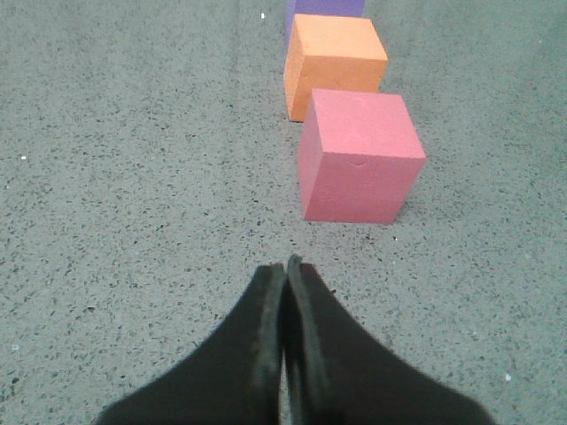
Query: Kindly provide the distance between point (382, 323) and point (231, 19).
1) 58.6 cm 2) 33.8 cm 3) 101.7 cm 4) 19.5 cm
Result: 2
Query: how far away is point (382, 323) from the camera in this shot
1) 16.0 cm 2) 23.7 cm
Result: 2
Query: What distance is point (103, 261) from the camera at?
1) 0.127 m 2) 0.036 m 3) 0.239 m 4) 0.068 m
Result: 3
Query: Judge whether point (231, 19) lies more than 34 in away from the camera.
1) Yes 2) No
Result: 2
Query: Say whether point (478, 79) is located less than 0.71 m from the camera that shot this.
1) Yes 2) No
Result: 1
